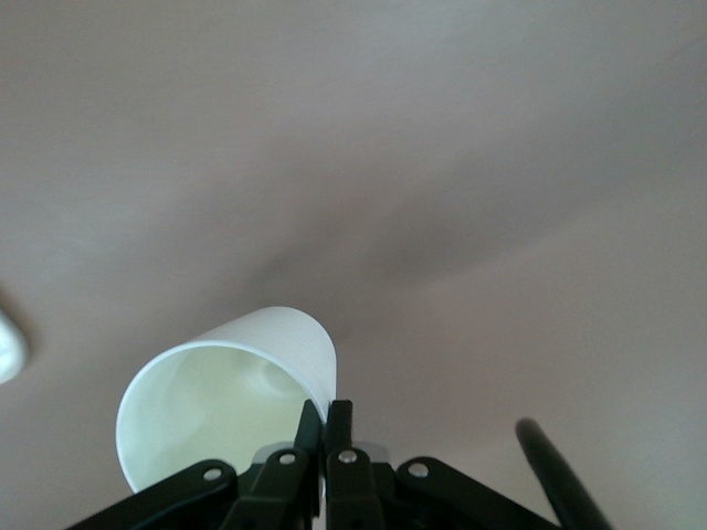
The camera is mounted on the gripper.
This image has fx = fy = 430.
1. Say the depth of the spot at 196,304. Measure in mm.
Its depth is about 330 mm.
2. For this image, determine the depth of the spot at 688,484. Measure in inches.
Maybe 15 in.
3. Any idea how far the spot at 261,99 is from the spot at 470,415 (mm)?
approx 293 mm
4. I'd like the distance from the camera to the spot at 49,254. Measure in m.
That's 0.32 m.
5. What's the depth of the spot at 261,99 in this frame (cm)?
Estimated at 27 cm.
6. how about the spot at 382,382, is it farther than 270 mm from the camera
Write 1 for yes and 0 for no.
1
